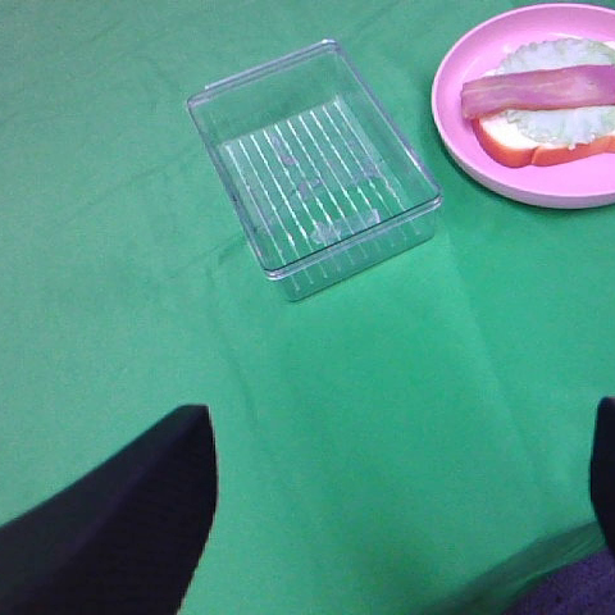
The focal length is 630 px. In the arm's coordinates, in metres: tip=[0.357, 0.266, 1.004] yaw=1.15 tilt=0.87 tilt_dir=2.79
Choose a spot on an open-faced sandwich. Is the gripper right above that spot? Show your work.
Open-faced sandwich: pixel (561, 101)
Spot straight below the gripper: (428, 569)
Gap right in the picture ≈ 0.110 m
Gap up in the picture ≈ 0.330 m
Picture right, in the arm's axes = (cos(yaw), sin(yaw)) = (cos(1.15), sin(1.15)) = (0.408, 0.913)
Picture up, in the arm's axes = (-sin(yaw), cos(yaw)) = (-0.913, 0.408)
Move = gap right × picture right + gap up × picture up = 0.110 × (0.408, 0.913) + 0.330 × (-0.913, 0.408) = (-0.256, 0.235) m
Goal = tip + move = (0.357, 0.266) + (-0.256, 0.235) = (0.101, 0.501) m
Distance to move = √((-0.256)² + 0.235²) = 0.348 m
Lined up (within 0.02 m)? 0.348 ≥ 0.02, so no
